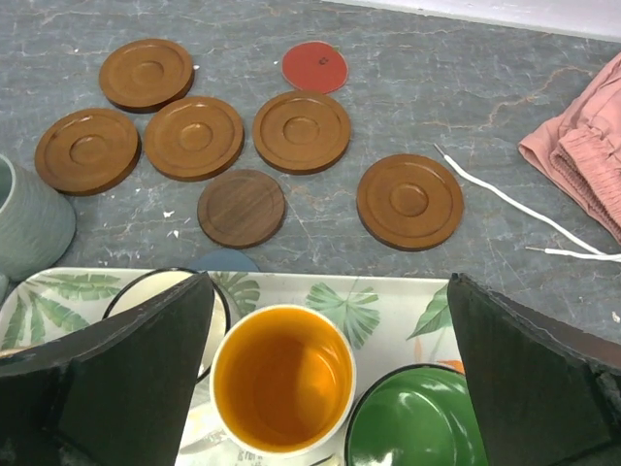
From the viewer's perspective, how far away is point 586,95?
45.3 cm

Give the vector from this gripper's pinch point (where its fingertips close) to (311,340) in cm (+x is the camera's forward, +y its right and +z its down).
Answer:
(18.7, -0.5, 6.9)

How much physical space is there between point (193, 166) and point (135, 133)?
0.082 meters

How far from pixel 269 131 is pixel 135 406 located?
406 mm

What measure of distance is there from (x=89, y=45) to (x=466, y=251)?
1.723ft

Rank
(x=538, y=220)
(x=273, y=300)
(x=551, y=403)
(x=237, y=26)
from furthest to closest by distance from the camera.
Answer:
1. (x=237, y=26)
2. (x=538, y=220)
3. (x=273, y=300)
4. (x=551, y=403)

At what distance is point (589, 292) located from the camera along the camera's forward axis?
0.388 m

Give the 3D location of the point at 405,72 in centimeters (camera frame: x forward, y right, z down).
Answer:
(51.1, 11.7, -19.8)

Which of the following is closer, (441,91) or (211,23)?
(441,91)

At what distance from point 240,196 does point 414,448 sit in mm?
284

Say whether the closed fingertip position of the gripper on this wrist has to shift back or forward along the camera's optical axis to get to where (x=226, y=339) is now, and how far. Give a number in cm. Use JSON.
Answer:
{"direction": "forward", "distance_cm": 11.0}

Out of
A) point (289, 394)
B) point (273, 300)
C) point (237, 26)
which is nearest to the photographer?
point (289, 394)

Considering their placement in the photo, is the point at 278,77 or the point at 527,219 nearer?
the point at 527,219

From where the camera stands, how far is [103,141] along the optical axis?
47.7 centimetres

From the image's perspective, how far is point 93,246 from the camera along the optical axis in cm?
43.1

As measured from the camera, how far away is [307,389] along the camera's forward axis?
35.1 cm

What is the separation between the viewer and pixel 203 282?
140 millimetres

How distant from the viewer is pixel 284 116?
1.572 ft

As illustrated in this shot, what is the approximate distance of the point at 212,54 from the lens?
0.533 m

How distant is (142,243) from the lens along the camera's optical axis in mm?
430

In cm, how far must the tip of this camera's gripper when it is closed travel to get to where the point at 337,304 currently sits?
24.7

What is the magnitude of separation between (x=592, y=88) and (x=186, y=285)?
516 millimetres

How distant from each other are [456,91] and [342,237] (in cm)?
23.8

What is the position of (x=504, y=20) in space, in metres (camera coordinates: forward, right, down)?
(0.548, 0.261, -0.285)

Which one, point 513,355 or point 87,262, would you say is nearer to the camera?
point 513,355

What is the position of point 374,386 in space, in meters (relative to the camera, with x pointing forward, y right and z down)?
(0.254, 0.039, 0.094)

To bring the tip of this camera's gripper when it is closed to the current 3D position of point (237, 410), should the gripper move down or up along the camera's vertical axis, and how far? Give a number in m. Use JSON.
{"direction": "down", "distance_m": 0.097}
